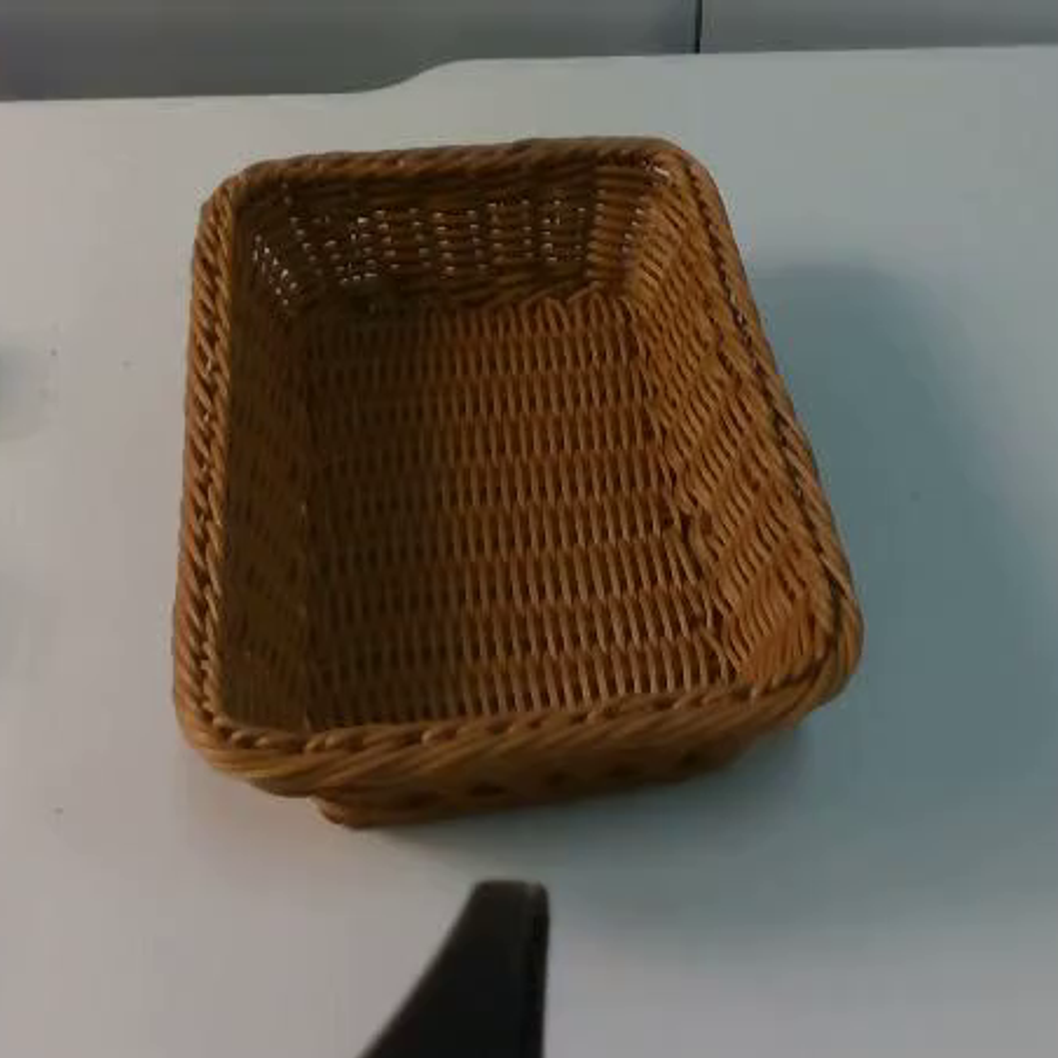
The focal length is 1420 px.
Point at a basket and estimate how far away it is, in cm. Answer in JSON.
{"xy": [492, 469], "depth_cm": 53.0}
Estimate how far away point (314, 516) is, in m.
0.51
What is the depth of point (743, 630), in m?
0.47
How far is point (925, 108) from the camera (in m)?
0.70
